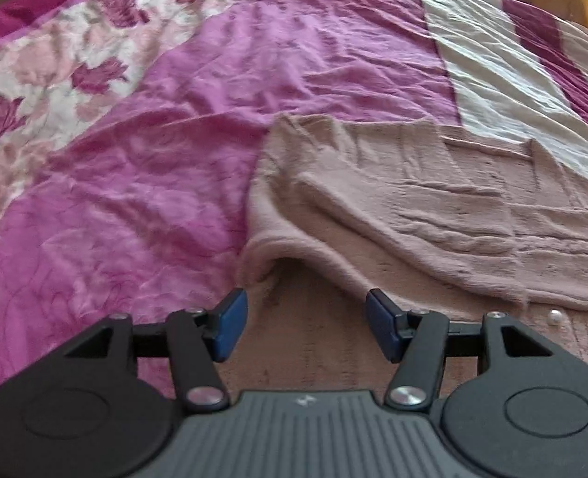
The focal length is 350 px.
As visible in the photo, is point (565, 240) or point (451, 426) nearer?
point (451, 426)

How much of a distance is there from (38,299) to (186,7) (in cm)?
68.5

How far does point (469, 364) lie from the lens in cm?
18.6

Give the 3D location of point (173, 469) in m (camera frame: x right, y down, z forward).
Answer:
(-0.019, 0.036, 0.043)

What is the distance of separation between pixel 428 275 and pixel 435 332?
0.149 meters

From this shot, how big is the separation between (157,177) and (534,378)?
30.5 centimetres

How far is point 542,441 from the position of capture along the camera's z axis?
4.1 centimetres

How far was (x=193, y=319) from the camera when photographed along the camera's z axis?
3.89 inches

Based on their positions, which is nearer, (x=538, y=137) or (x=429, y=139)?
(x=429, y=139)

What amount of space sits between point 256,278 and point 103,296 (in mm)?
109

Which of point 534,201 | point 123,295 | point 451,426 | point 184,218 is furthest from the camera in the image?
point 534,201

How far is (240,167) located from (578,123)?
1.782 ft

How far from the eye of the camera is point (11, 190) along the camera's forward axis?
0.827 feet

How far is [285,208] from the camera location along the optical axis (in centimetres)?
24.2

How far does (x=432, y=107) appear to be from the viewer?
402 millimetres

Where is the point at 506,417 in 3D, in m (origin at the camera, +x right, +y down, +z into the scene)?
(0.039, 0.034, 0.049)

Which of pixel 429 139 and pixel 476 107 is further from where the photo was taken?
pixel 476 107

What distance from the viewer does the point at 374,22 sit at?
1.909 ft

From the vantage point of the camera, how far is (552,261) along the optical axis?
9.52 inches

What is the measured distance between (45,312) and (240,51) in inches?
16.59

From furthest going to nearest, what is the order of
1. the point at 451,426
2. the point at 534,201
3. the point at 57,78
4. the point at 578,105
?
1. the point at 578,105
2. the point at 57,78
3. the point at 534,201
4. the point at 451,426

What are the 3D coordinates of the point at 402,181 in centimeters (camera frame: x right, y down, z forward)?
(9.2, -4.8, 28.2)

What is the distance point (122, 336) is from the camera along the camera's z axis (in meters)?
0.083
